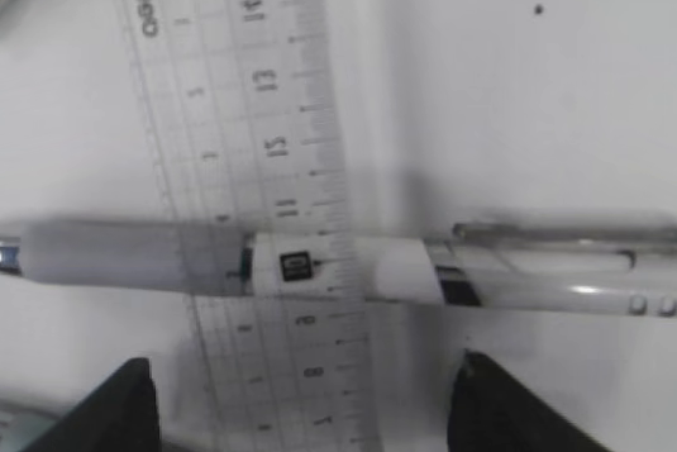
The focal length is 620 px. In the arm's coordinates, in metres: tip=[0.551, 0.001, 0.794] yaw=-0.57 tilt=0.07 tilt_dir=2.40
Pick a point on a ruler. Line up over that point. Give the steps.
Ruler: at (225, 42)
Where the gripper would land: (299, 373)
Error right in the picture ≈ -0.013 m
Error up in the picture ≈ 0.061 m
Picture right, in the arm's axes = (cos(yaw), sin(yaw)) = (cos(-0.57), sin(-0.57)) = (0.842, -0.540)
Picture up, in the arm's axes = (-sin(yaw), cos(yaw)) = (0.540, 0.842)
Move = error right × picture right + error up × picture up = -0.013 × (0.842, -0.540) + 0.061 × (0.540, 0.842) = (0.022, 0.058) m
Goal = tip + move = (0.551, 0.001) + (0.022, 0.058) = (0.573, 0.059) m
Length of the move = √(0.022² + 0.058²) = 0.062 m
Lined up before the move (within 0.02 m)? 0.062 ≥ 0.02, so no
